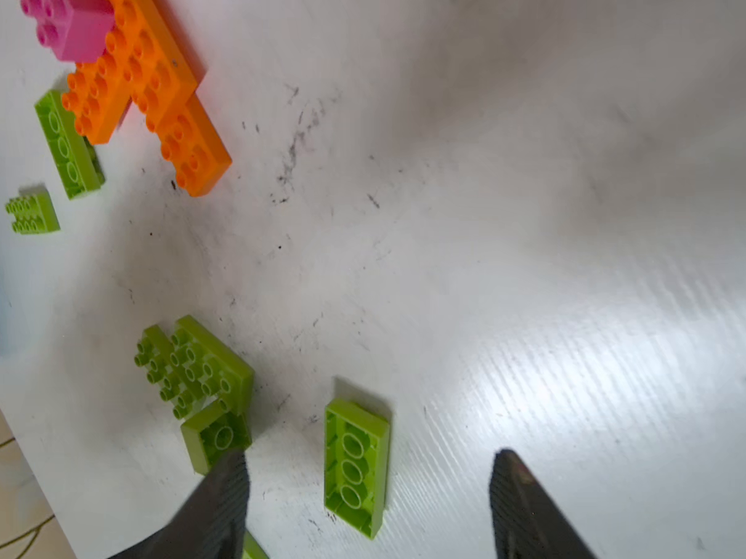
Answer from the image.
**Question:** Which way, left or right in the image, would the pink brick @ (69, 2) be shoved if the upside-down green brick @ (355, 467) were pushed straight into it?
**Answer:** left

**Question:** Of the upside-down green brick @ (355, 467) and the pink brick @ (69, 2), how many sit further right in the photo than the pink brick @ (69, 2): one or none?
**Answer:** one

